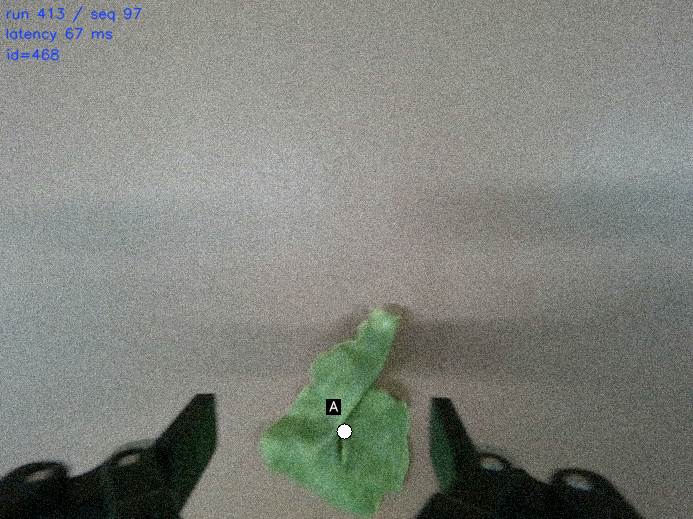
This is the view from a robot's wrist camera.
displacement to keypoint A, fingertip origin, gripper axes right by 7 mm, down by 57 mm and forward by 105 mm
